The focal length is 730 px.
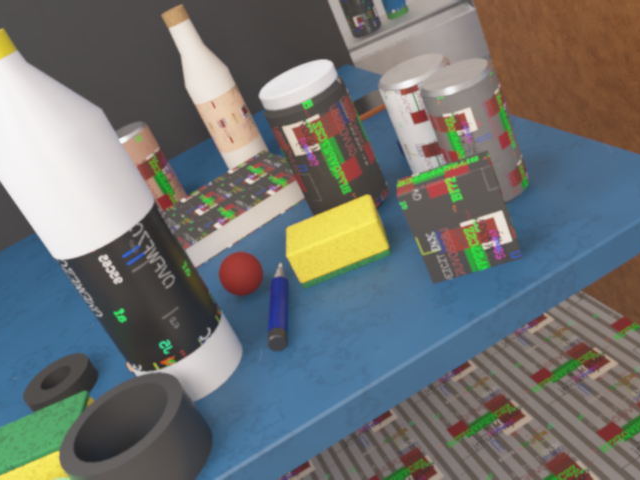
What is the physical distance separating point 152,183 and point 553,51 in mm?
673

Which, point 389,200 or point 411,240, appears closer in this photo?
point 411,240

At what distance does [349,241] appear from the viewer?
65.4 cm

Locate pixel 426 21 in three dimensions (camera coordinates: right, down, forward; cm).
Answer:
(25.0, -51.3, 171.1)

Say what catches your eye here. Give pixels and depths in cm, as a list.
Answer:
- book [233,206]: 84.7 cm
- box [459,217]: 56.3 cm
- sponge [30,444]: 56.5 cm

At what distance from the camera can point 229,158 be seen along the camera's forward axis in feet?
3.233

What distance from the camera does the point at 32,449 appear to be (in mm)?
558

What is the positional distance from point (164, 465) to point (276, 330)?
0.150 m

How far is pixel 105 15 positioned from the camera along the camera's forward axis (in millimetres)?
1107

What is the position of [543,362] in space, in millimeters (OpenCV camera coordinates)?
(433, 238, 1412)

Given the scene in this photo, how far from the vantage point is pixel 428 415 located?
141.9 cm

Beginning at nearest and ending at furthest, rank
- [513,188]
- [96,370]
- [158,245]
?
1. [158,245]
2. [513,188]
3. [96,370]

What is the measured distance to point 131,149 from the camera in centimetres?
93.7

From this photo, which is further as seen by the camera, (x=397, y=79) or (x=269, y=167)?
(x=269, y=167)

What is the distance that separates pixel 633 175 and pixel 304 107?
0.969 ft

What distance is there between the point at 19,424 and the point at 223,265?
22.2 centimetres

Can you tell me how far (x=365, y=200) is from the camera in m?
0.686

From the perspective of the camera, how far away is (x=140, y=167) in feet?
3.113
